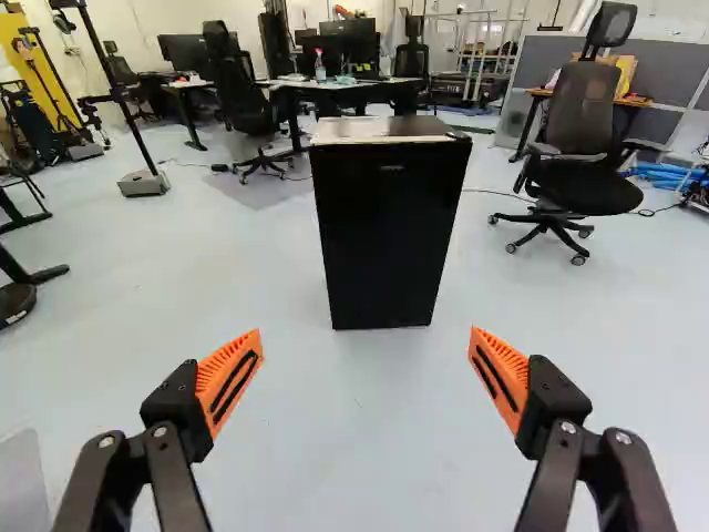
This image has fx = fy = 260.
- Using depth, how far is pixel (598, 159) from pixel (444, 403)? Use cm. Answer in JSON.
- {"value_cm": 168.5}
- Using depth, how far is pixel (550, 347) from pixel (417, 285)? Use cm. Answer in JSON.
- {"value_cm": 64.4}
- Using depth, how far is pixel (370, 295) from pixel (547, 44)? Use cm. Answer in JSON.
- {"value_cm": 344.9}
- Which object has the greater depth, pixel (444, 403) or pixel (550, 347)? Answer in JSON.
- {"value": "pixel (550, 347)"}
